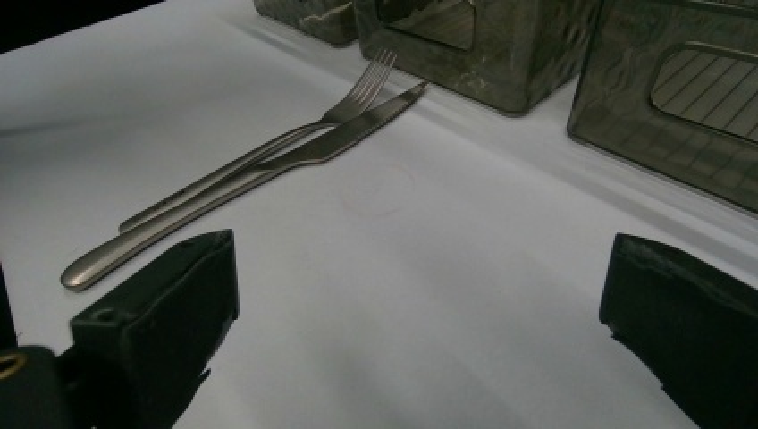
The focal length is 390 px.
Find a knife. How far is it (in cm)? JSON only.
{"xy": [101, 261], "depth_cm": 18.9}
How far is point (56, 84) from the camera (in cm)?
34.4
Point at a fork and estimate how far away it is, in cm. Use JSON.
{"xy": [356, 102], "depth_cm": 26.0}
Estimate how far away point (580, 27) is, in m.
0.224
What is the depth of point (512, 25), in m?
0.198
